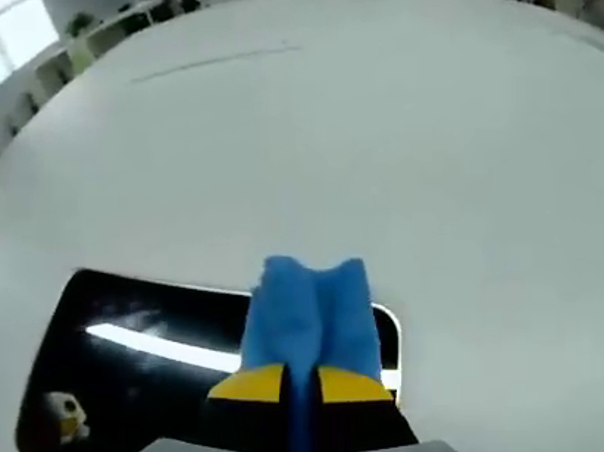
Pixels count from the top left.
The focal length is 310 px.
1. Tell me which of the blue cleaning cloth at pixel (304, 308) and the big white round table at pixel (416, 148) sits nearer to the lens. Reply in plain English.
Of the blue cleaning cloth at pixel (304, 308) and the big white round table at pixel (416, 148), nearest the camera position is the blue cleaning cloth.
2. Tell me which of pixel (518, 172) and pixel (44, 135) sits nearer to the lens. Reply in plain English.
Of pixel (518, 172) and pixel (44, 135), nearest the camera position is pixel (518, 172).
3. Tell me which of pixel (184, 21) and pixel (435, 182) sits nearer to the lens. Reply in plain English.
Of pixel (184, 21) and pixel (435, 182), nearest the camera position is pixel (435, 182).
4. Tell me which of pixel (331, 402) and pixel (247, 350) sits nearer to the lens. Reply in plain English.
Of pixel (331, 402) and pixel (247, 350), nearest the camera position is pixel (331, 402).
